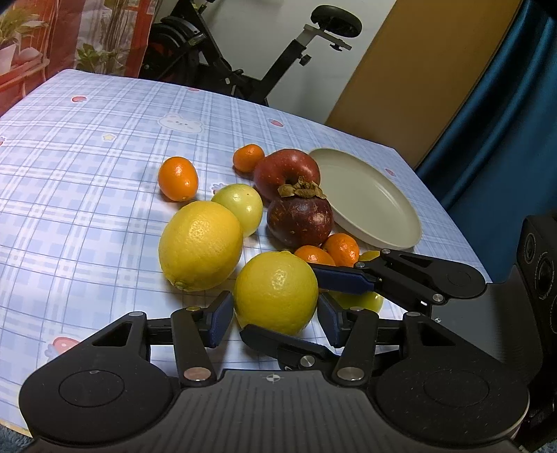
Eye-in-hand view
Operator: checking depth order, point (319, 146) or point (456, 341) nearer the camera? Answer in a sentence.
Robot: Between point (319, 146) and point (456, 341), the one more in the foreground is point (456, 341).
Operator: checking depth order, point (331, 33) or point (388, 82) nearer the camera? Answer in a sentence.
Robot: Between point (331, 33) and point (388, 82), the one more in the foreground is point (388, 82).
Operator: checking depth order, point (305, 275) or point (196, 45) nearer the camera? Answer in a sentence.
Robot: Between point (305, 275) and point (196, 45), the one more in the foreground is point (305, 275).
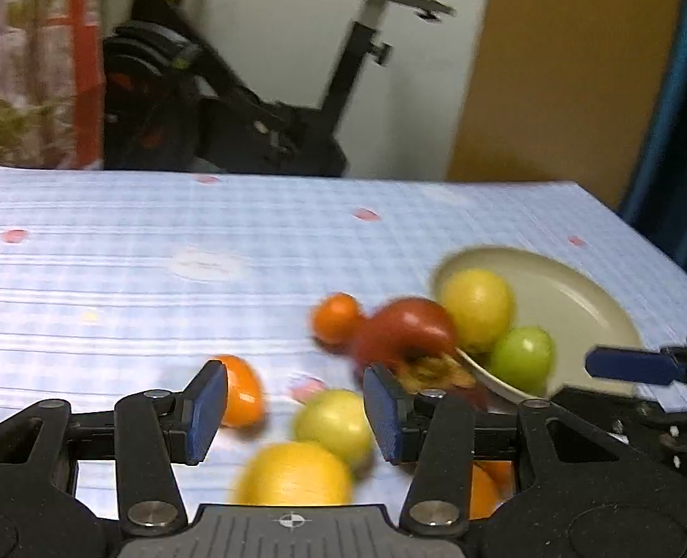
Operator: checking depth order, point (88, 406) or point (582, 357) nearer the camera? Answer in a sentence.
Robot: Between point (88, 406) and point (582, 357), the one more in the foreground is point (88, 406).
Operator: checking depth order, point (164, 109) or point (527, 433) nearer the camera? Answer in a sentence.
Robot: Between point (164, 109) and point (527, 433), the one more in the foreground is point (527, 433).
Operator: checking depth order, point (337, 240) or point (406, 136) nearer the camera? Answer in a sentence.
Robot: Between point (337, 240) and point (406, 136), the one more in the foreground is point (337, 240).
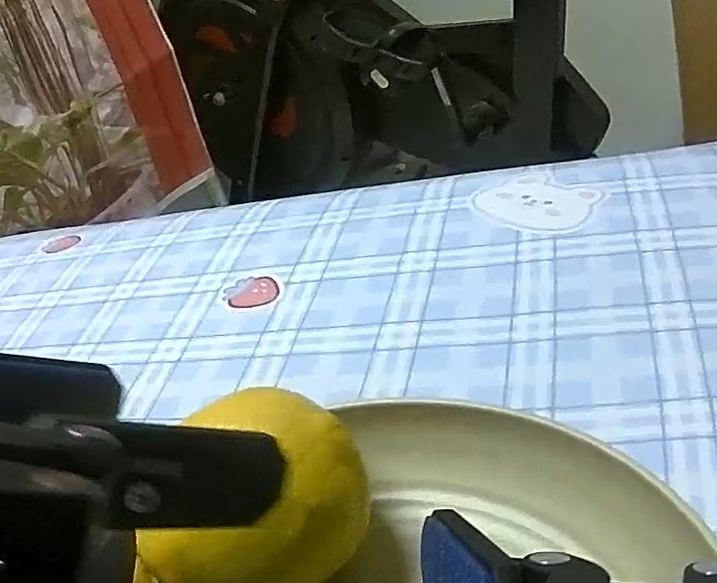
Operator: checking depth order, point (237, 564) or point (79, 262) nearer the camera? Answer in a sentence.
Robot: Between point (237, 564) and point (79, 262), the one more in the foreground is point (237, 564).
Operator: checking depth order, point (462, 265) or point (379, 559) nearer the camera? Answer in a sentence.
Robot: Between point (462, 265) and point (379, 559), the one more in the foreground is point (379, 559).
Operator: checking depth order, point (376, 165) or point (416, 70) nearer the camera? Answer in a sentence.
Robot: Between point (376, 165) and point (416, 70), the one more in the foreground is point (416, 70).
